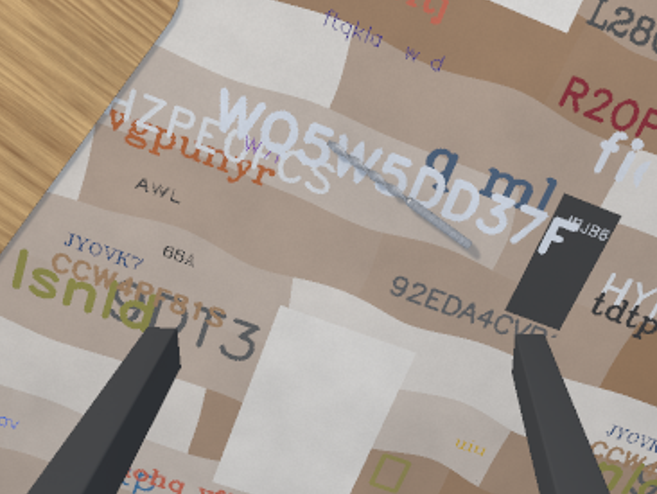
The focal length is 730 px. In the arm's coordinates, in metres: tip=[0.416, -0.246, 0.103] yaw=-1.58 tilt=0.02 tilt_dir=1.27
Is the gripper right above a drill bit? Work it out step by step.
Drill bit: pixel (399, 194)
Spot straight below the gripper: (376, 181)
Error right in the picture ≈ 0.007 m
Error up in the picture ≈ -0.005 m
Picture right, in the arm's axes = (cos(yaw), sin(yaw)) = (cos(-1.58), sin(-1.58)) = (-0.009, -1.000)
Picture up, in the arm's axes = (-sin(yaw), cos(yaw)) = (1.000, -0.009)
Move = error right * picture right + error up * picture up = 0.007 * (-0.009, -1.000) + (-0.005) * (1.000, -0.009) = (-0.005, -0.007) m
New position = tip + move = (0.416, -0.246) + (-0.005, -0.007) = (0.411, -0.253) m
Distance to move = sqrt((-0.005)^2 + (-0.007)^2) = 0.009 m
Lined up (within 0.02 m)? 0.009 < 0.02, so yes
